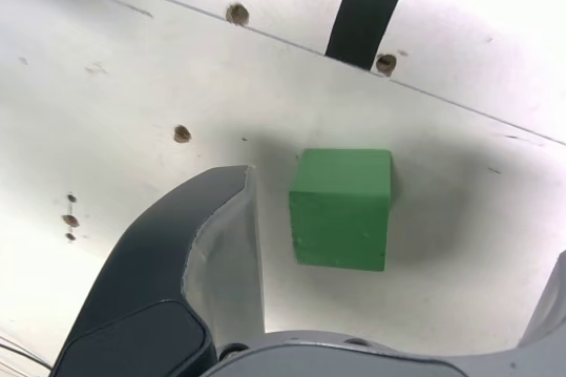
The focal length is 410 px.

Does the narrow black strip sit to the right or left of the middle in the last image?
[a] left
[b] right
b
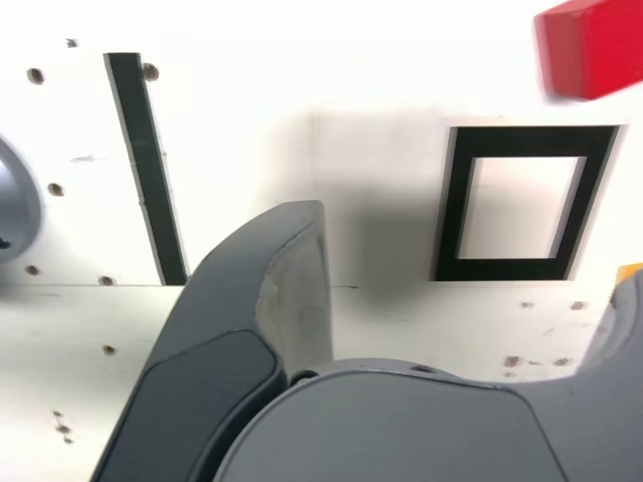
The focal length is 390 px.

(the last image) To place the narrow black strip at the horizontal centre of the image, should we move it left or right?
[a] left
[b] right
b
